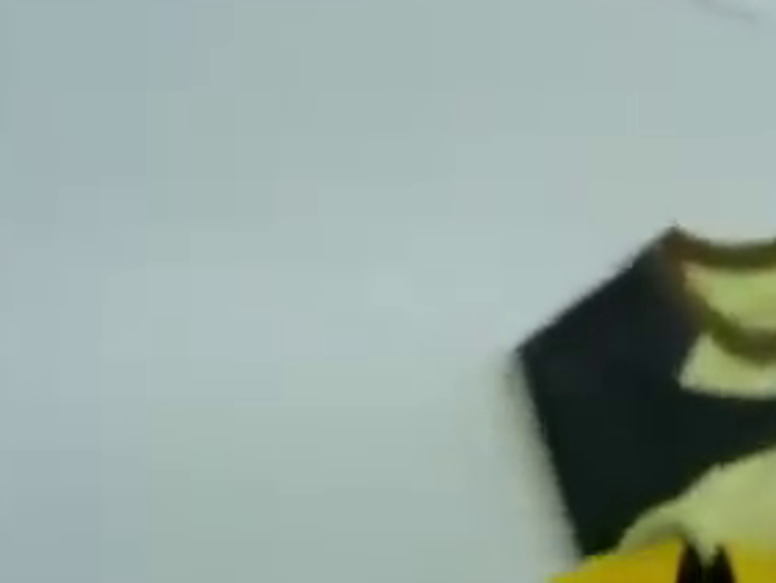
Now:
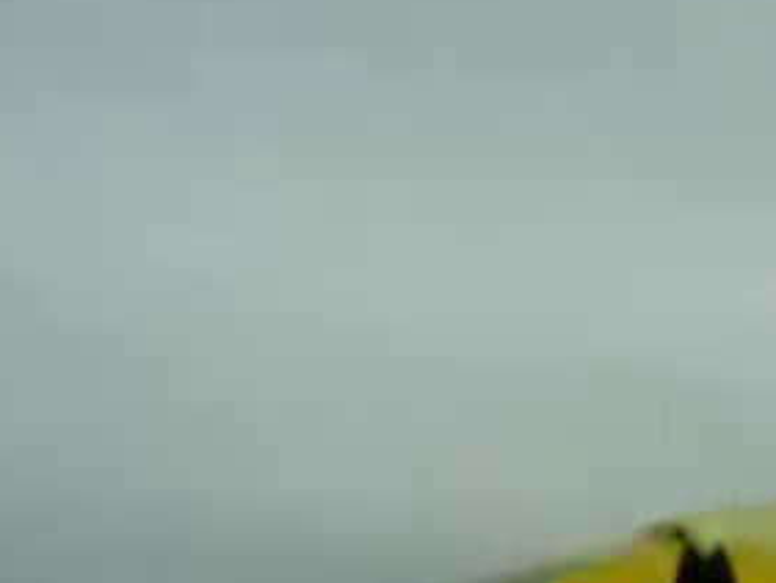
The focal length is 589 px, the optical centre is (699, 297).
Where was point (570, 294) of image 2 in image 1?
[362, 209]
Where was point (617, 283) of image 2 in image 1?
[388, 200]
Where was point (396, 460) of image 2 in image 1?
[281, 299]
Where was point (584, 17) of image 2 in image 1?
[358, 67]
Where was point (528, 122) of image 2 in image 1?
[332, 129]
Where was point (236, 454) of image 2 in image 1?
[205, 307]
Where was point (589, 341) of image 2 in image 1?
[375, 231]
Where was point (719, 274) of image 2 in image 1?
[453, 188]
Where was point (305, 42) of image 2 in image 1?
[216, 115]
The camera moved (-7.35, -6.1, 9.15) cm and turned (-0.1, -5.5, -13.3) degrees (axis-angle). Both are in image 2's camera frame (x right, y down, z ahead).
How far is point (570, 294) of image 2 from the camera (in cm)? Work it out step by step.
Same point in image 1: (362, 209)
Lens distortion: too large to triangulate
Depth ≈ 12.2 cm
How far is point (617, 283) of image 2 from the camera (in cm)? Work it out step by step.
Same point in image 1: (388, 200)
Lens distortion: too large to triangulate
Depth ≈ 13.0 cm
